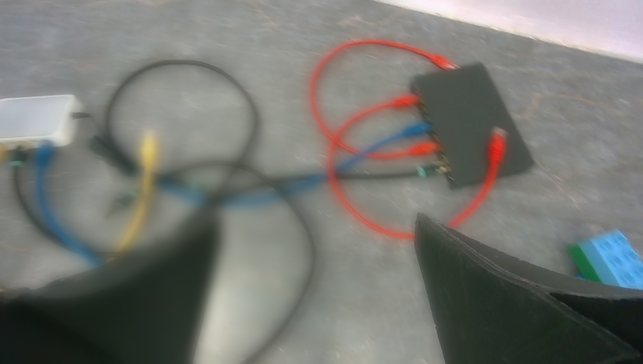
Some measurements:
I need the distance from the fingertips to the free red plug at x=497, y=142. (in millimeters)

318

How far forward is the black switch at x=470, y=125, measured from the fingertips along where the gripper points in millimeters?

230

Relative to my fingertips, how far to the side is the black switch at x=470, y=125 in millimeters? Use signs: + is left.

-187

